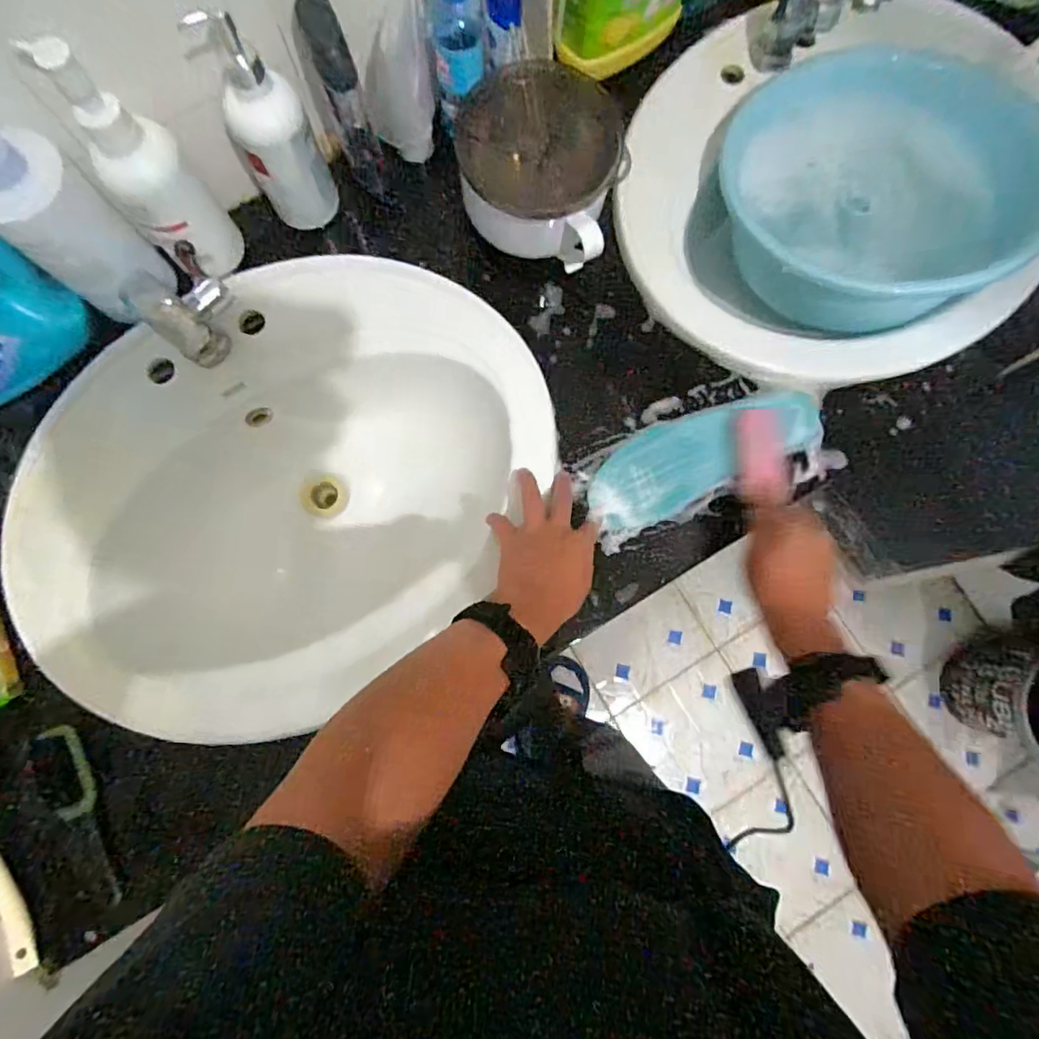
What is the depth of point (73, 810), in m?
0.504
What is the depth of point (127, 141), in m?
0.457
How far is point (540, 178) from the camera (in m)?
0.513
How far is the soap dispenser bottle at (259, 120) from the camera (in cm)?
49.5
